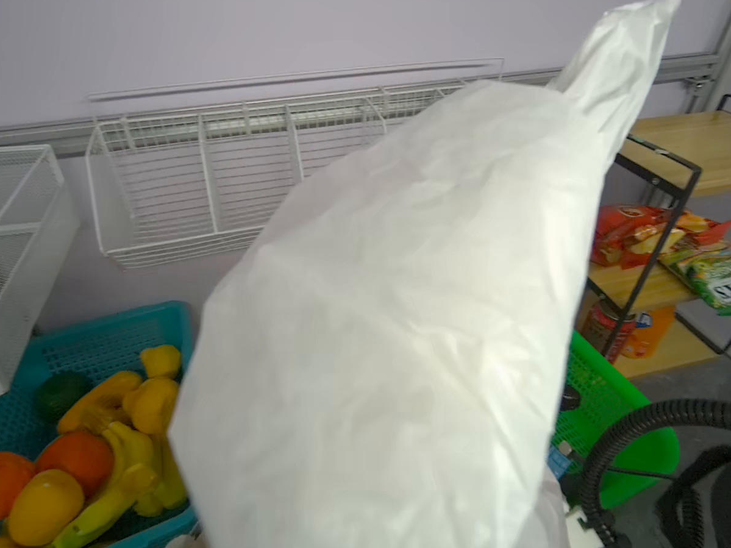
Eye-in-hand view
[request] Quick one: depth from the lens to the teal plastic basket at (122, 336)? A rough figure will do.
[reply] approx. 0.66 metres
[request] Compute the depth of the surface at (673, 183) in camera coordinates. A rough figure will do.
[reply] approx. 0.47 metres
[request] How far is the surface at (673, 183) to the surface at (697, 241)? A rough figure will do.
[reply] approx. 0.13 metres
